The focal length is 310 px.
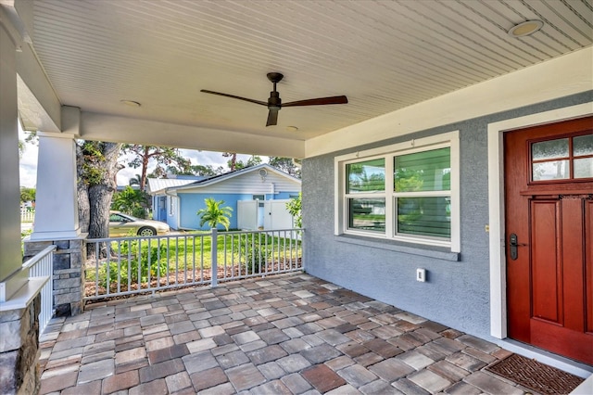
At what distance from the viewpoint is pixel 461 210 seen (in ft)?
10.7

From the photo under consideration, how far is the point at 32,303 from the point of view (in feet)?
5.72

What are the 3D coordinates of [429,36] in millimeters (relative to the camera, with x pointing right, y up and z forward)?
(970, 1173, 2227)

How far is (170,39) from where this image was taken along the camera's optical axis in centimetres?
224

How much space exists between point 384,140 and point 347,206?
1377 mm

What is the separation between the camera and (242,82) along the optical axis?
3061 mm

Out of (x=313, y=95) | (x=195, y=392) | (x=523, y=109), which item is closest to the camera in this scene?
(x=195, y=392)

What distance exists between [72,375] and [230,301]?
6.62 feet

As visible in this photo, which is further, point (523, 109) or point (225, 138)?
point (225, 138)

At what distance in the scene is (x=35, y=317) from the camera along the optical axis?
179 cm

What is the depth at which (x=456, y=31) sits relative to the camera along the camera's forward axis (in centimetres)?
217

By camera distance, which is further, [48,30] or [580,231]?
[580,231]

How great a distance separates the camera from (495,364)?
2.61 metres

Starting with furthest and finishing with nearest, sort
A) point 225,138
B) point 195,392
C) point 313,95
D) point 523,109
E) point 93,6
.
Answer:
point 225,138 > point 313,95 > point 523,109 > point 195,392 > point 93,6

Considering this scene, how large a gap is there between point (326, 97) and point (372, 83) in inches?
19.0

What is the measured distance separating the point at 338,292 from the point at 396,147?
230 centimetres

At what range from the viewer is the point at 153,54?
8.09 feet

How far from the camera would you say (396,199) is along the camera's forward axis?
425cm

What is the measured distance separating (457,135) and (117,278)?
17.3 ft

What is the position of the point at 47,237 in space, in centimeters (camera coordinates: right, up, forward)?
(-297, -48, 365)

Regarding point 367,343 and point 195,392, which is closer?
point 195,392

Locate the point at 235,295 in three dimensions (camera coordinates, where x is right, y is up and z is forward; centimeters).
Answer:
(-91, -146, 457)

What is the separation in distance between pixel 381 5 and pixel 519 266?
2623mm
